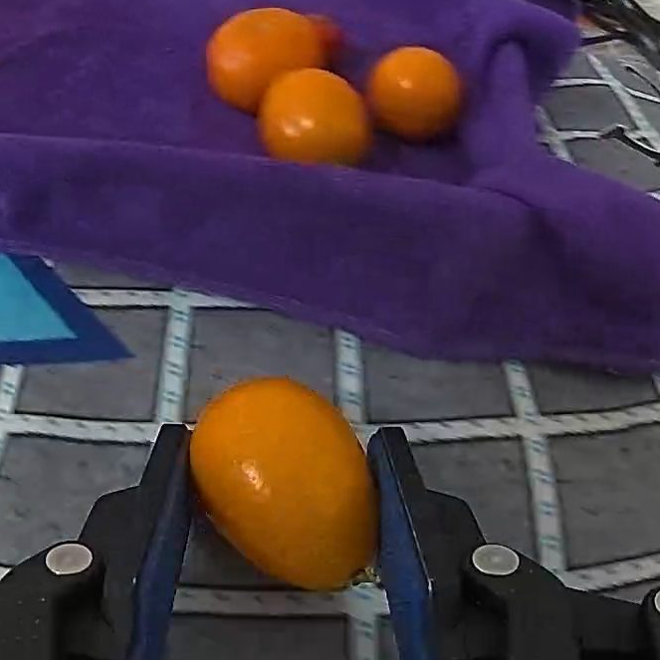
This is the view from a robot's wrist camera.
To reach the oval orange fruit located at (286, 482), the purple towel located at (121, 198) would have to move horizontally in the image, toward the right.
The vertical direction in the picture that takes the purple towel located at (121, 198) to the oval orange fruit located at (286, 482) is down.
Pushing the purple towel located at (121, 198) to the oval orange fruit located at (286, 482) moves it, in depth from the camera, closer
